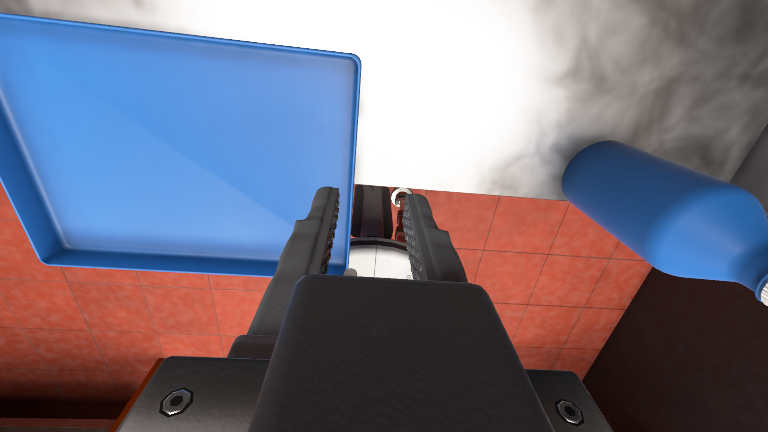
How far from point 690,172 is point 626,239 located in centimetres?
7.3

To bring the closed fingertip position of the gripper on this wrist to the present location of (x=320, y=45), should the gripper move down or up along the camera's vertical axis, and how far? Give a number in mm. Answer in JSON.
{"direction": "up", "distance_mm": 161}

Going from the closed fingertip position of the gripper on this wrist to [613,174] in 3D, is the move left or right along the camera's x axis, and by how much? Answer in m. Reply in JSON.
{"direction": "right", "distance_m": 0.233}

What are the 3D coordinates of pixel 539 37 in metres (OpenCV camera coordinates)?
(0.154, -0.177, 0.313)

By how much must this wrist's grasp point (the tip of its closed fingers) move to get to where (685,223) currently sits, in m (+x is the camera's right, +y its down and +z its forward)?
(0.238, 0.012, 0.074)

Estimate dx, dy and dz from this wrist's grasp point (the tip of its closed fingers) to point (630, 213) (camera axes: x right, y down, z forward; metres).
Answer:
(0.226, 0.004, 0.113)

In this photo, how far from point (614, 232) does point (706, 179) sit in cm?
7.9

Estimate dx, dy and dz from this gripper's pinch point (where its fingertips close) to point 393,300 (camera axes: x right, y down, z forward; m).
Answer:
(0.008, 0.018, -0.122)

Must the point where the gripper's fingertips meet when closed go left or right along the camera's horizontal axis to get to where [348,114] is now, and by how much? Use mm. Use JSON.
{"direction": "left", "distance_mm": 31}

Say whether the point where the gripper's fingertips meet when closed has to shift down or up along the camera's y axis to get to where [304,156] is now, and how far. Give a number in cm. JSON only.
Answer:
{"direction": "up", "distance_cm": 6.1}

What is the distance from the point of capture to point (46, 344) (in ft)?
5.584

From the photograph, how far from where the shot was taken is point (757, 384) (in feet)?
3.872

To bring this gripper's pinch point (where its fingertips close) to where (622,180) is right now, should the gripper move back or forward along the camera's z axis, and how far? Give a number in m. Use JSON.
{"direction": "forward", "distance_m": 0.131}

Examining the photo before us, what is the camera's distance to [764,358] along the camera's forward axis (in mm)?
1166

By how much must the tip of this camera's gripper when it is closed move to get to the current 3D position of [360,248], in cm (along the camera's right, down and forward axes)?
(-3.0, 5.7, 32.7)

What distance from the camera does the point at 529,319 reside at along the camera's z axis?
177.0 centimetres

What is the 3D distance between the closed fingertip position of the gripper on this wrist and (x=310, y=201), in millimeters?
231

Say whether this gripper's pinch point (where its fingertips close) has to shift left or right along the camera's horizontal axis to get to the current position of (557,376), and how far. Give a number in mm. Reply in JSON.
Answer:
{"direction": "right", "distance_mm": 41}

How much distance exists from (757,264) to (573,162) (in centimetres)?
18.3

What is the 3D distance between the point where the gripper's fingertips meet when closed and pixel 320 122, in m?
0.206
